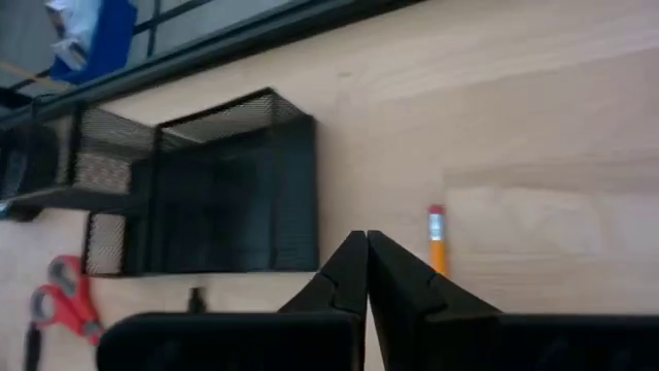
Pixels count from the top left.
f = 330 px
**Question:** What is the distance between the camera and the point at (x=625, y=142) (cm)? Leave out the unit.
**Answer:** 15.1

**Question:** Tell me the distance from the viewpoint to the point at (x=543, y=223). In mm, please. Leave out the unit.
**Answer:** 161

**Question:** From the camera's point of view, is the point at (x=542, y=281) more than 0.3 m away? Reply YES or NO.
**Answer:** NO

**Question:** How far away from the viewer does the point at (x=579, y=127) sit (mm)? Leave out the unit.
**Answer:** 161

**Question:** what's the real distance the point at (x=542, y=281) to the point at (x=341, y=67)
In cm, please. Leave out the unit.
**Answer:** 17.7

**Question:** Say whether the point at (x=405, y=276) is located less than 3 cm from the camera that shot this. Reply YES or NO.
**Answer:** NO

